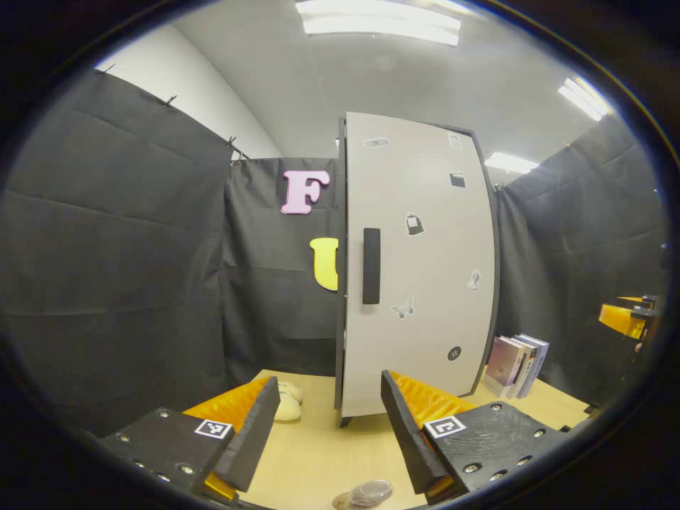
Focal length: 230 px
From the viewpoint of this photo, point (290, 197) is 51.4 in away.
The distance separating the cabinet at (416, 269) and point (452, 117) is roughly 107.9 in.
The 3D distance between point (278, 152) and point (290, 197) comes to 83.8 in.
